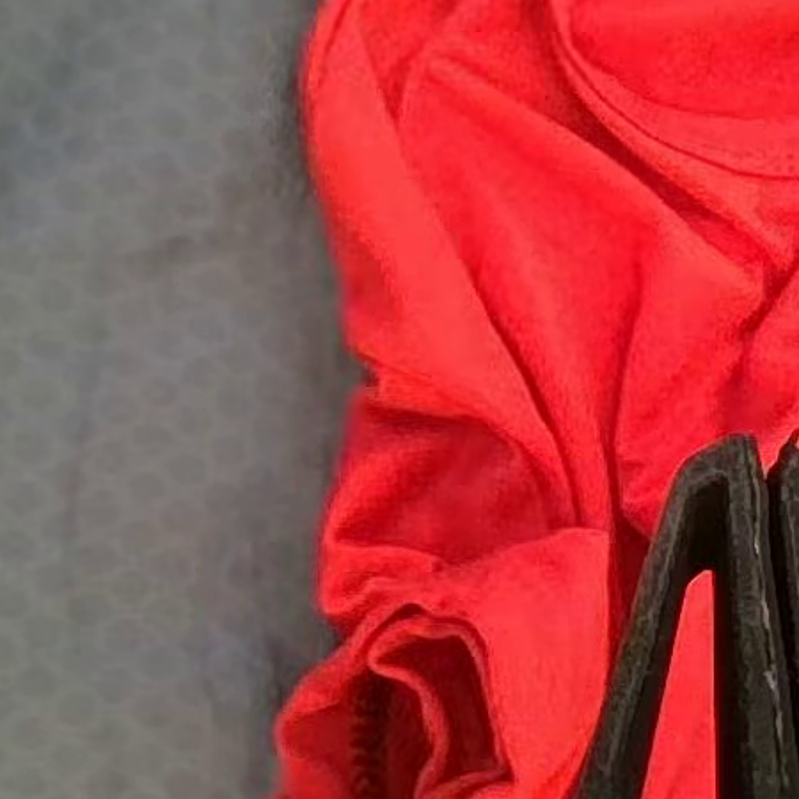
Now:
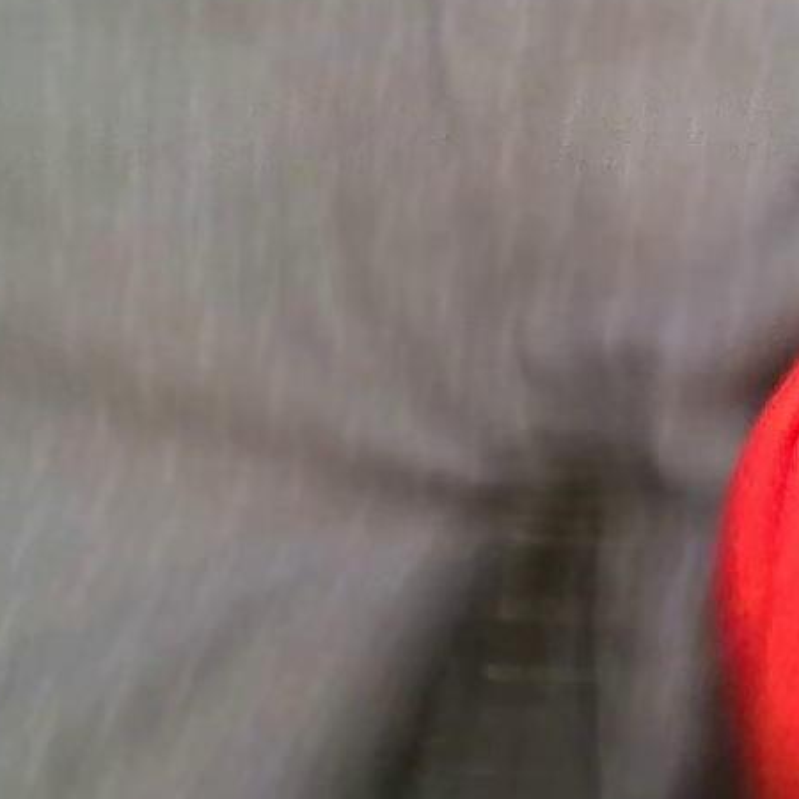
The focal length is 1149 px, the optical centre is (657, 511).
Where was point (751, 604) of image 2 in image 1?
[304, 93]
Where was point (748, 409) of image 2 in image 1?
[315, 1]
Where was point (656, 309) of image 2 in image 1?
out of view
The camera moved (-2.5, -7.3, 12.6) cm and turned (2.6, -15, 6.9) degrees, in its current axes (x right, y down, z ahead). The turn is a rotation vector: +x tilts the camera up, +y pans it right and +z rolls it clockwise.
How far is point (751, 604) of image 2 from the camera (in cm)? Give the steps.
Match in image 1: (304, 93)
Lens distortion: small
Without the rotation = (304, 93) rotated by (-2.6, 15, -6.9) degrees = (576, 195)
Disparity in y = 195 - 604 = -409 px
Pixels from centre = 195 - 511 = -316 px
Depth = (focal length · move down - pixels from centre · move ahead) / disparity = (1149 · (-7.3) - (-316) · 12.6) / (-409) = (-8387.7 - (-3981.6)) / (-409) = -4406.1 / (-409) = 10.8 cm
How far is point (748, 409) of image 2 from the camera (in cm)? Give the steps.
Match in image 1: (315, 1)
Lens distortion: small
Without the rotation = (315, 1) rotated by (-2.6, 15, -6.9) degrees = (577, 109)
Disparity in y = 109 - 409 = -300 px
Pixels from centre = 109 - 511 = -402 px
Depth = (focal length · move down - pixels from centre · move ahead) / disparity = (1149 · (-7.3) - (-402) · 12.6) / (-300) = (-8387.7 - (-5065.2)) / (-300) = -3322.5 / (-300) = 11.1 cm
